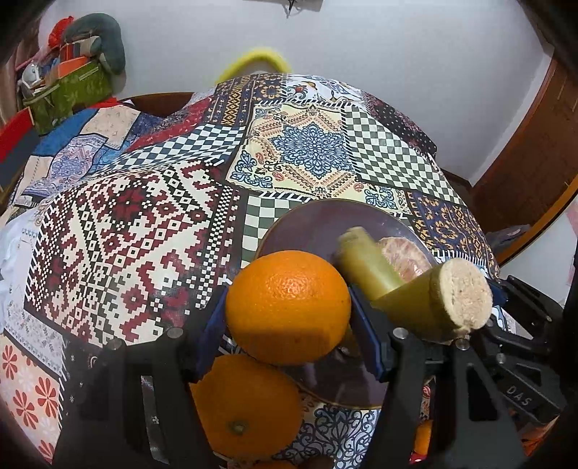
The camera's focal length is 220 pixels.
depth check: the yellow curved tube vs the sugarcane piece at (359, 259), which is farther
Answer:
the yellow curved tube
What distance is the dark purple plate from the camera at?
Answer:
7.9 inches
